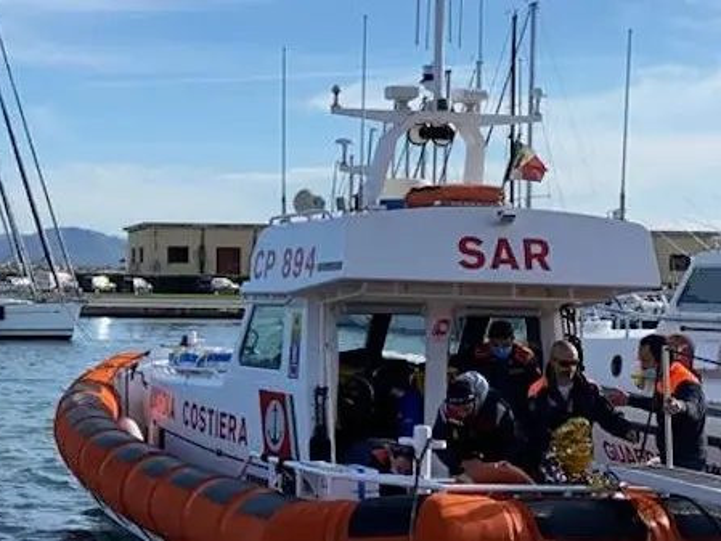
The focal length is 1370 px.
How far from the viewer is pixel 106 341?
38.5 m

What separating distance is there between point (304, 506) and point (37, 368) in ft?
77.1

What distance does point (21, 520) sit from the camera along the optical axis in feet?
41.7

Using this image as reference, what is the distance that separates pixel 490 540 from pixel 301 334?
8.55 ft

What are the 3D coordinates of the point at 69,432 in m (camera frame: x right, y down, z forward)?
(-2.34, 1.31, 11.05)

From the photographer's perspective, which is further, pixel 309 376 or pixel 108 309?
pixel 108 309

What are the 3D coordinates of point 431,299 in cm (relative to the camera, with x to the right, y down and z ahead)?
(44, 18, 853)

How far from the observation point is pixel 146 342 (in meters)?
37.1

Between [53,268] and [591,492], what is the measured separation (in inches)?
1299

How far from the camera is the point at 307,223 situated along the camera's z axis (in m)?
8.41

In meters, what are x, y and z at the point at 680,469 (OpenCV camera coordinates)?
(1.60, 0.99, 6.87)

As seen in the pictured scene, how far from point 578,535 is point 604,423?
1178 millimetres

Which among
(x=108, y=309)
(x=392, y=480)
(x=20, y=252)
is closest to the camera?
(x=392, y=480)

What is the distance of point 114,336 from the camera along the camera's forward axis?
4060cm

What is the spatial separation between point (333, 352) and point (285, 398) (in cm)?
45

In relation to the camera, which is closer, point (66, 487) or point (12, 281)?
point (66, 487)

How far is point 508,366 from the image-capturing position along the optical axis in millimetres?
8535

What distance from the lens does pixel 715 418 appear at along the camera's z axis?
12122 mm

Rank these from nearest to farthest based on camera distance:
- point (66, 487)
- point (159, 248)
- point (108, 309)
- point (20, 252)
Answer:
1. point (66, 487)
2. point (20, 252)
3. point (108, 309)
4. point (159, 248)

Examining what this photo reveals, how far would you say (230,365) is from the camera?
9535mm

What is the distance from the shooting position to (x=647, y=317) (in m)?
12.4

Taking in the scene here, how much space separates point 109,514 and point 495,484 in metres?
5.11

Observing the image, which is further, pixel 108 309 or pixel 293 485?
pixel 108 309
